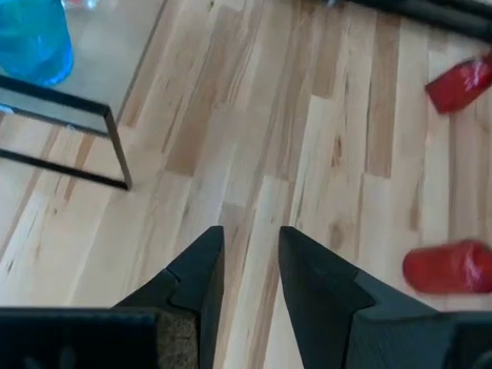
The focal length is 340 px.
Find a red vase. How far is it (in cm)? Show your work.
Position in the image: (455, 268)
Opposite edges: (464, 240), (465, 292)
Size in pixels = √((465 - 464)² + (292 - 240)²) = 52 px
Real size ≈ 5.4 cm
Distance from the camera = focal length × real size / size in pixels = 340 × 5.4 / 52 = 35.3 cm
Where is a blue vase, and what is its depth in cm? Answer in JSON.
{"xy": [16, 20], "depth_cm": 22.5}
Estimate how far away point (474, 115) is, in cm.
53.1
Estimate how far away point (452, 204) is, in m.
0.474
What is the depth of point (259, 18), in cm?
53.3
